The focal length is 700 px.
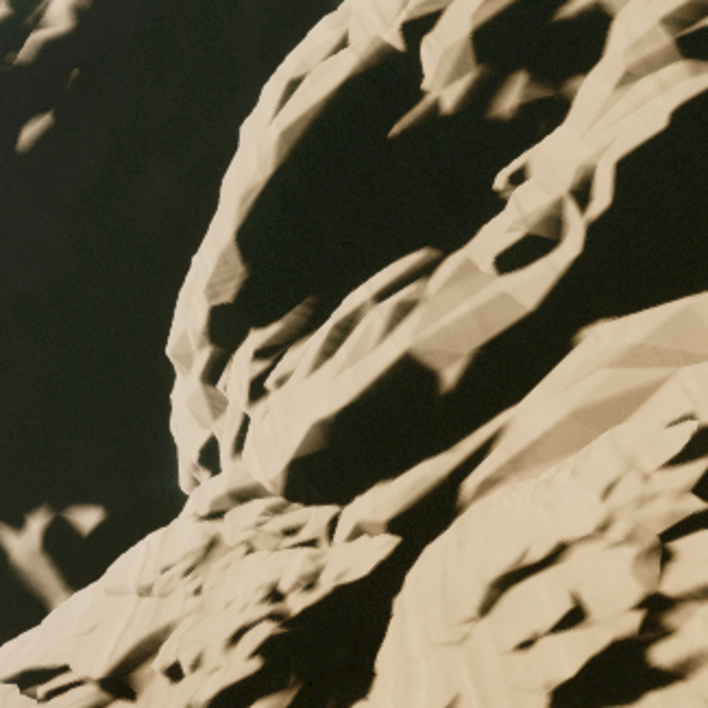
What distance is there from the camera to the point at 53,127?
1142 inches

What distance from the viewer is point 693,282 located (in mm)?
12358

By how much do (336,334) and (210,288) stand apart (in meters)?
3.72

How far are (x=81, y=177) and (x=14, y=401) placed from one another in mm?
10257

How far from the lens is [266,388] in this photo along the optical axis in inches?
635

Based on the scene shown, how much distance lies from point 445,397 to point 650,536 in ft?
15.6

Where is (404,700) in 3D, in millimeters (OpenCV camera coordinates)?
(754, 5170, 10802)

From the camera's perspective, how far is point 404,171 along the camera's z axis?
50.2 feet

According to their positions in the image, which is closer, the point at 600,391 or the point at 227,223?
the point at 600,391

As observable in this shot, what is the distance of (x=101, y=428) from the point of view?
30169 mm

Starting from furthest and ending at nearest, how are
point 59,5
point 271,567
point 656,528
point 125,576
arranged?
point 59,5 → point 125,576 → point 271,567 → point 656,528

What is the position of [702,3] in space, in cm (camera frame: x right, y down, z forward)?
(608, -613, 1176)

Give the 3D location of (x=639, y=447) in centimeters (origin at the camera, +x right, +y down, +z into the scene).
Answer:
(440, 142, 1081)

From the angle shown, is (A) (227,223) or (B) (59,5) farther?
(B) (59,5)

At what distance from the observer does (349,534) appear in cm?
1375

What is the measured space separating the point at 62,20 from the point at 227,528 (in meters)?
25.6

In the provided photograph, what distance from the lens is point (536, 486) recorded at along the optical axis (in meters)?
11.6

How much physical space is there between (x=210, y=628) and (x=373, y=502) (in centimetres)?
374

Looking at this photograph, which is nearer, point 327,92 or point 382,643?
point 382,643

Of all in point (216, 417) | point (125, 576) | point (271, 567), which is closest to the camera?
point (271, 567)

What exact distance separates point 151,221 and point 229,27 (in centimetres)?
948

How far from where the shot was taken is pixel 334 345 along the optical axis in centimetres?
1500

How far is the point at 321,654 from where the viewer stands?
12328 millimetres
